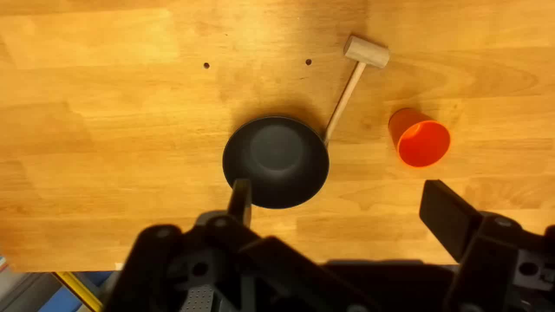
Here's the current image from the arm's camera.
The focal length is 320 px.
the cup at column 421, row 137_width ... 9.5 cm
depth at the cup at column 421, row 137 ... 52.9 cm
